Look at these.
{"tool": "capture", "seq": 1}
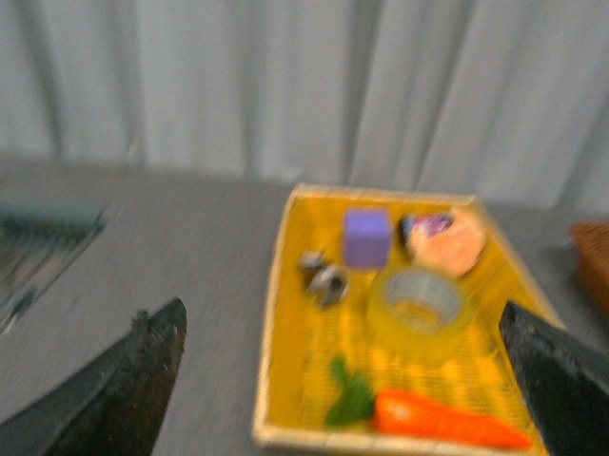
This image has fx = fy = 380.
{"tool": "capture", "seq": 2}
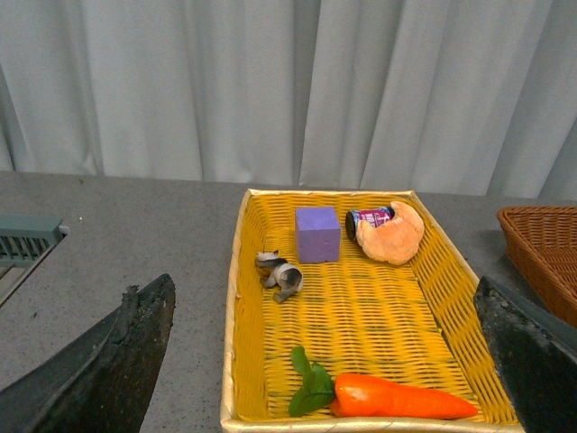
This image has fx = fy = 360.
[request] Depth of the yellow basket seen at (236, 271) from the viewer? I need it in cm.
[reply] Around 41.3 cm
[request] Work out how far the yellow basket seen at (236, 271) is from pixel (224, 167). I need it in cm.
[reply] Around 36.7 cm
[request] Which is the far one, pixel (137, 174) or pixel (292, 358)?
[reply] Pixel (137, 174)
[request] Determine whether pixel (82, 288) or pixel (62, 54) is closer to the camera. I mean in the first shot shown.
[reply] Pixel (82, 288)
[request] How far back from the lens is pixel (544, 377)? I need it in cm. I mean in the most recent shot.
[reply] Around 7.5 cm
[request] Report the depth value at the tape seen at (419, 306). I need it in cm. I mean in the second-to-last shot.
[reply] Around 46.6 cm
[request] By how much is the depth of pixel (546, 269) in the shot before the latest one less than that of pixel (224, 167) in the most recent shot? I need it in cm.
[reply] 19.5 cm
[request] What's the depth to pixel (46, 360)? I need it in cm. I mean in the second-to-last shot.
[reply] Around 38.6 cm
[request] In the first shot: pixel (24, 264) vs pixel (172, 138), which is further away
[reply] Pixel (172, 138)
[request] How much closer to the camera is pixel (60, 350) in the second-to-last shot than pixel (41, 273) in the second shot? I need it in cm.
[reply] 10.1 cm
